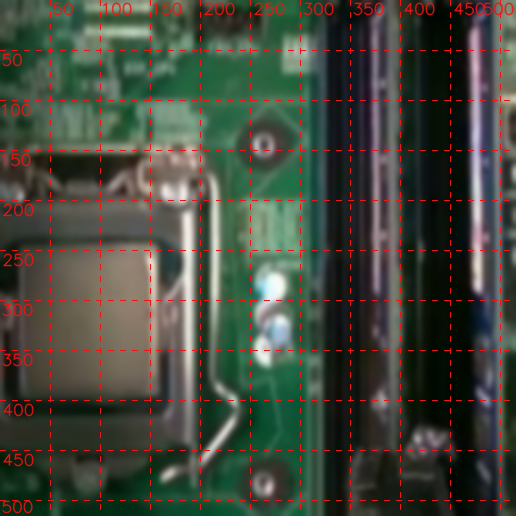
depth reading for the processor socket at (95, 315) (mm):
195
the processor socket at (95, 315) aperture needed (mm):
30
